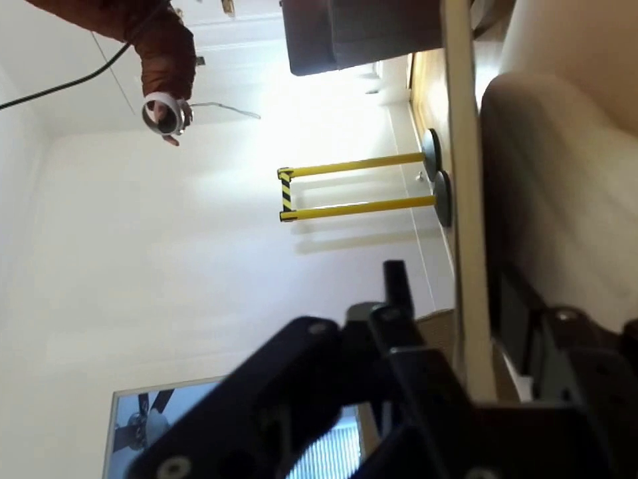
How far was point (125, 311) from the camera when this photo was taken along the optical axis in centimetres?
280.5

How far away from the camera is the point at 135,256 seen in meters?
3.01

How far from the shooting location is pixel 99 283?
2912 millimetres

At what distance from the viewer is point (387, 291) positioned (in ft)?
0.47

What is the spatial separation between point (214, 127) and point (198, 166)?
0.39 m

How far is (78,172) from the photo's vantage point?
11.171 ft

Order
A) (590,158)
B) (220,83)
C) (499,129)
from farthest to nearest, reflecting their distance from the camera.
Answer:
(220,83) → (499,129) → (590,158)

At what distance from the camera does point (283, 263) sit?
2.95 m

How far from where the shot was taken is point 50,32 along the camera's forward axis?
2943mm

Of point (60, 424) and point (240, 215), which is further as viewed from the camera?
point (240, 215)

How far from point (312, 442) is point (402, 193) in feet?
10.26

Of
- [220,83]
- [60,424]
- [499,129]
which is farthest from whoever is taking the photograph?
[220,83]

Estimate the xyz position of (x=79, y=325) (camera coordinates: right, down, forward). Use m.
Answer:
(-1.295, 0.469, 2.758)

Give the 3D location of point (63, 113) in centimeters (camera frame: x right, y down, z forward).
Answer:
(-172.3, -85.4, 345.5)

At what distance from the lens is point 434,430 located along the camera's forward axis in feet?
0.25

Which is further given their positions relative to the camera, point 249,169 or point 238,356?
point 249,169

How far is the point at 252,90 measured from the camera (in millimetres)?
3506

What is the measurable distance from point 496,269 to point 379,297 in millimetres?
2675

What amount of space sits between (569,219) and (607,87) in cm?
6.6

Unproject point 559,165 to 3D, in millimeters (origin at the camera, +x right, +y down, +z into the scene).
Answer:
(93, -29, 182)

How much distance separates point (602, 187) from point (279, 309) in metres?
2.68

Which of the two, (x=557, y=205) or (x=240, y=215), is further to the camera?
(x=240, y=215)

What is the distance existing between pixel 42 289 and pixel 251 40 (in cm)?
196.4
